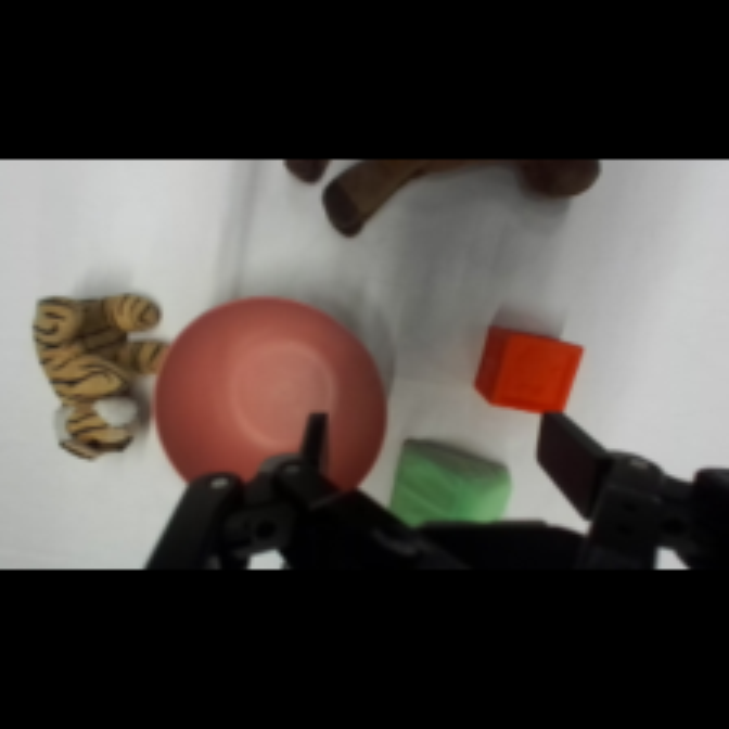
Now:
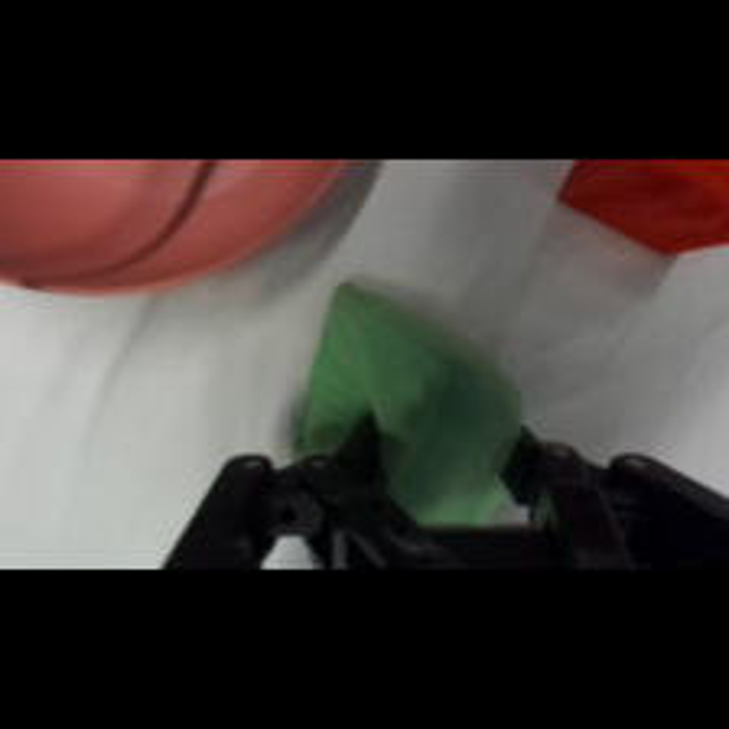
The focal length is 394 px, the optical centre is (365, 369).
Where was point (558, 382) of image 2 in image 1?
[500, 466]
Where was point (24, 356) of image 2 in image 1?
hidden
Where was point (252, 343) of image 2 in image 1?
hidden
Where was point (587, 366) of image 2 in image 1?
[512, 455]
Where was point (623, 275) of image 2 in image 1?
[516, 411]
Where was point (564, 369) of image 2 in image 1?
[501, 459]
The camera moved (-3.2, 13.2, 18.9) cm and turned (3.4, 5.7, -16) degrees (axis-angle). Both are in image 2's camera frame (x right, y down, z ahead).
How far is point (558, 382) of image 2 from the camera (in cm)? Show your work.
Match in image 1: (500, 466)
Lens distortion: small
Without the rotation = (500, 466) rotated by (-3.4, -5.7, 16) degrees = (425, 516)
Parallax in y = 516 - 382 = 134 px
Pixels from centre = 516 - 369 = 147 px
Depth = (focal length · move down - pixels from centre · move ahead) / parallax = (394 · 13.2 - 147 · 18.9) / 134 = (5200.8 - 2778.3) / 134 = 2422.5 / 134 = 18.1 cm
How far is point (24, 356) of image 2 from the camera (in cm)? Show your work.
Match in image 1: hidden, so can't triangulate
Depth ≈ 17.3 cm
